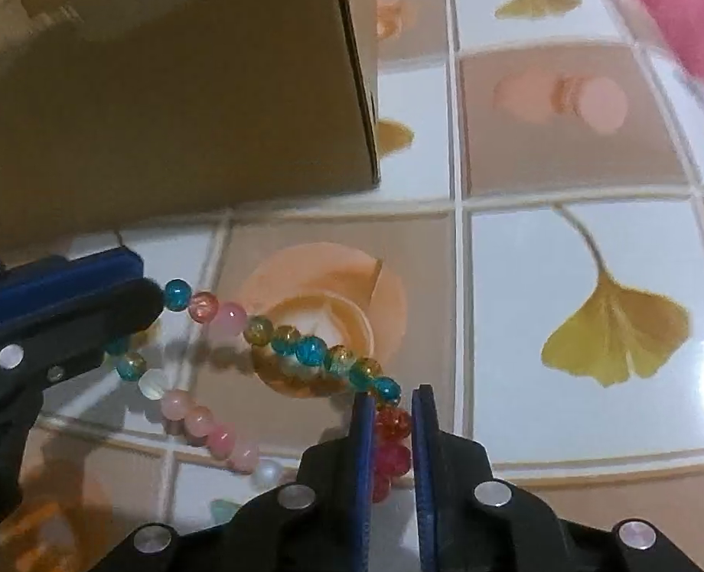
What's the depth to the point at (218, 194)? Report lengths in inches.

7.6

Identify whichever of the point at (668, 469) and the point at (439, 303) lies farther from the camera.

point at (439, 303)

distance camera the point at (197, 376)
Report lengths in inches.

6.5

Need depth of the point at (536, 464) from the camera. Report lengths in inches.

4.9

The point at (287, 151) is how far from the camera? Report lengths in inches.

6.7

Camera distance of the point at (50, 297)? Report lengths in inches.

4.2

